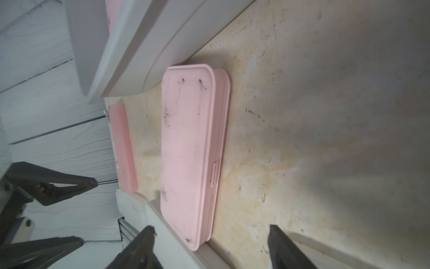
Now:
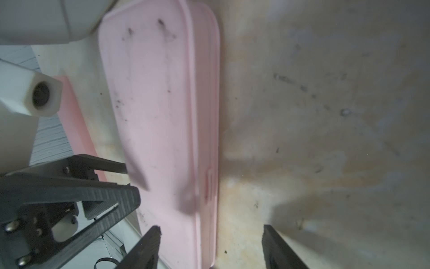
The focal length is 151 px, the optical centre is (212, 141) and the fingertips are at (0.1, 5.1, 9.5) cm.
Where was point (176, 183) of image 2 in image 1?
[193, 167]
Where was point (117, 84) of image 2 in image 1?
[168, 104]
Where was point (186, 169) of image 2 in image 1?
[201, 158]
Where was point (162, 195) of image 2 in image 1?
[183, 176]
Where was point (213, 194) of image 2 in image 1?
[215, 181]
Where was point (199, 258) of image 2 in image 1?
[200, 224]
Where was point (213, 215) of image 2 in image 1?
[214, 197]
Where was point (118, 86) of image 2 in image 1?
[169, 105]
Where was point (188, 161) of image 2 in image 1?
[203, 153]
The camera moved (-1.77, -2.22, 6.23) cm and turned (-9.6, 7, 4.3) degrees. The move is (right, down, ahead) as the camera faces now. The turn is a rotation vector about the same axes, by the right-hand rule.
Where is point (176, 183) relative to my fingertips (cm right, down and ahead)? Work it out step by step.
Match in image 1: (193, 167)
Lens distortion: small
Without the rotation = (193, 167) rotated by (9.6, -7, -4.3) degrees = (175, 144)
Disparity in y = 144 - 183 = -39 px
Pixels from centre = 144 - 141 = 3 px
Depth = (focal length * move down - pixels from centre * move ahead) / disparity = (151 * (-2.22) - 3 * 6.23) / (-39) = (-335.22 - 18.69) / (-39) = -353.91 / (-39) = 9.1 cm
Right of the camera = (x - centre x) * depth / focal length = (176 - 212) * 9.1 / 151 = -2.2 cm
Down from the camera = (y - centre y) * depth / focal length = (183 - 141) * 9.1 / 151 = 2.5 cm
From the fingertips = (right, down, depth) - fingertips = (-2.2, 2.5, 9.1) - (0.1, 5.1, 9.5) = (-2.3, -2.6, -0.4) cm
Between the fingers? no
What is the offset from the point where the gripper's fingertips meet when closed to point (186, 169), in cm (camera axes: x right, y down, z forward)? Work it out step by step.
Match in image 1: (201, 158)
Lens distortion: small
Without the rotation = (201, 158) rotated by (9.6, -7, -4.3) degrees = (183, 134)
Disparity in y = 134 - 169 = -35 px
Pixels from centre = 134 - 141 = -7 px
Depth = (focal length * move down - pixels from centre * move ahead) / disparity = (151 * (-2.22) - (-7) * 6.23) / (-35) = (-335.22 - (-43.61)) / (-35) = -291.61 / (-35) = 8.3 cm
Right of the camera = (x - centre x) * depth / focal length = (186 - 212) * 8.3 / 151 = -1.4 cm
Down from the camera = (y - centre y) * depth / focal length = (169 - 141) * 8.3 / 151 = 1.5 cm
From the fingertips = (right, down, depth) - fingertips = (-1.4, 1.5, 8.3) - (0.1, 5.1, 9.5) = (-1.5, -3.6, -1.2) cm
Between the fingers? no
